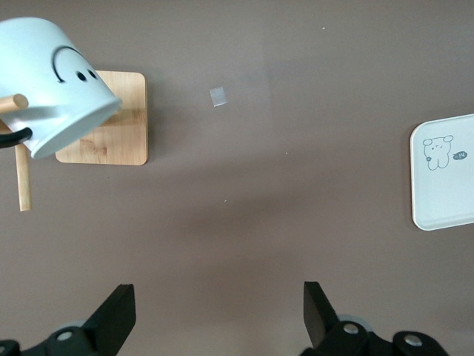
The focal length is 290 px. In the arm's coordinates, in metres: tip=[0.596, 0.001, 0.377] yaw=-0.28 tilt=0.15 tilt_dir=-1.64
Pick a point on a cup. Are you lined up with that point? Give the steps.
Cup: pixel (43, 67)
Going straight down, the gripper lands at: (226, 166)
Offset right in the image: about -0.141 m
Offset up in the image: about 0.138 m
Image right, in the arm's axes = (cos(yaw), sin(yaw)) = (cos(-0.28), sin(-0.28)) = (0.961, -0.276)
Image up, in the arm's axes = (-sin(yaw), cos(yaw)) = (0.276, 0.961)
Move = offset right * image right + offset up * image up = -0.141 * (0.961, -0.276) + 0.138 * (0.276, 0.961) = (-0.097, 0.172) m
Target = tip + move = (0.596, 0.001) + (-0.097, 0.172) = (0.499, 0.173) m
Length of the move = sqrt((-0.097)^2 + 0.172^2) = 0.197 m
Lined up (within 0.02 m)? 0.197 >= 0.02, so no
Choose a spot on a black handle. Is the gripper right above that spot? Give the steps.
Black handle: pixel (9, 140)
Going straight down, the gripper lands at: (226, 166)
Offset right in the image: about -0.167 m
Offset up in the image: about 0.082 m
Image right, in the arm's axes = (cos(yaw), sin(yaw)) = (cos(-0.28), sin(-0.28)) = (0.961, -0.276)
Image up, in the arm's axes = (-sin(yaw), cos(yaw)) = (0.276, 0.961)
Move = offset right * image right + offset up * image up = -0.167 * (0.961, -0.276) + 0.082 * (0.276, 0.961) = (-0.138, 0.125) m
Target = tip + move = (0.596, 0.001) + (-0.138, 0.125) = (0.458, 0.126) m
Length of the move = sqrt((-0.138)^2 + 0.125^2) = 0.186 m
Lined up (within 0.02 m)? 0.186 >= 0.02, so no
